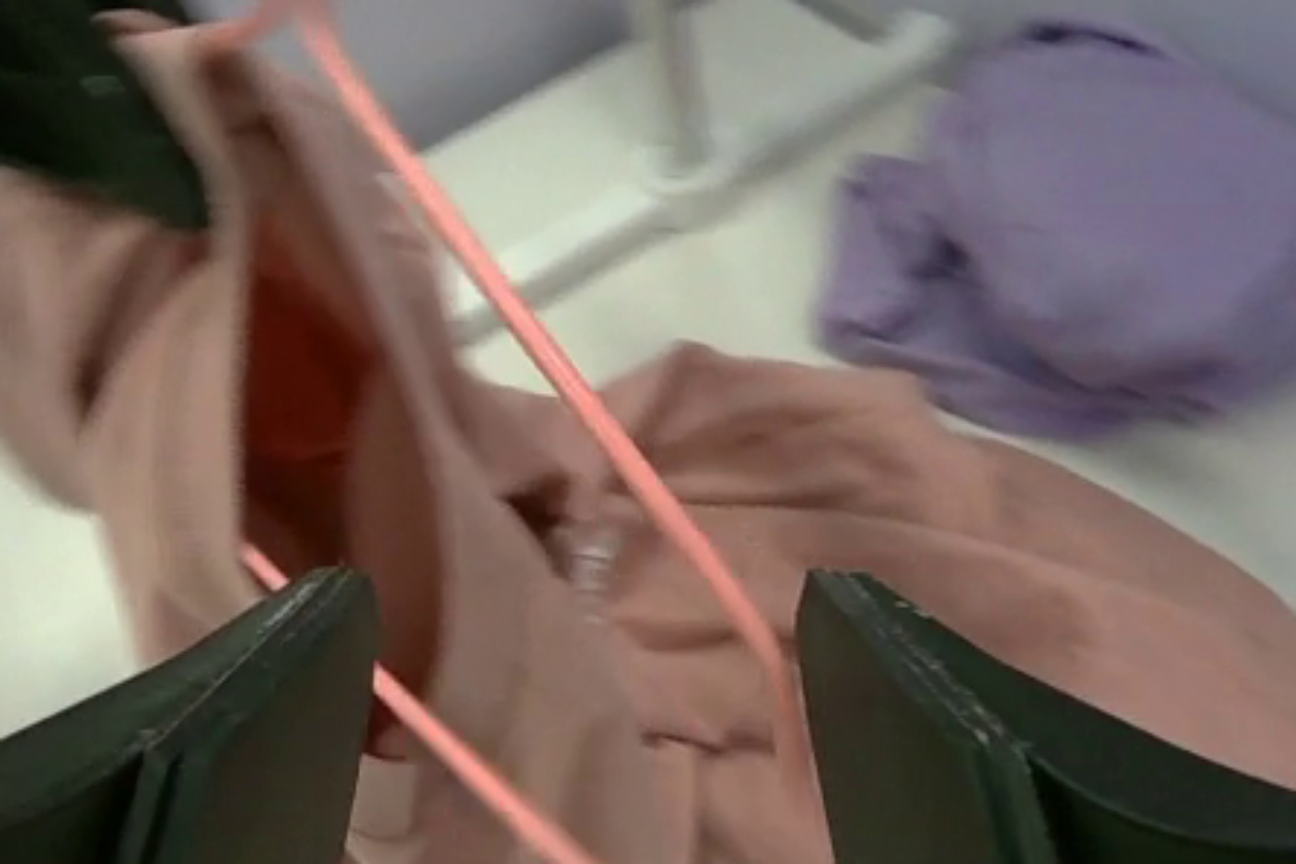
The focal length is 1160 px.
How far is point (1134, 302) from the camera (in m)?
0.455
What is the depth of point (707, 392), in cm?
51.5
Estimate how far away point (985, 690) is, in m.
0.097
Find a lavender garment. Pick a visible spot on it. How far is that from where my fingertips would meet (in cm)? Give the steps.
Where the fingertips would meet: at (582, 594), depth ≈ 14.9 cm
Lavender garment: at (1113, 246), depth ≈ 46.5 cm
Ahead = object depth − fingertip depth = 46.5 − 14.9 = 31.6 cm
Right of the fingertips ≈ 21.6 cm
Down from the fingertips ≈ -9.7 cm
Straight-line distance = √(ahead² + right² + down²) = √(31.6² + 21.6² + (-9.7)²) = 39.5 cm
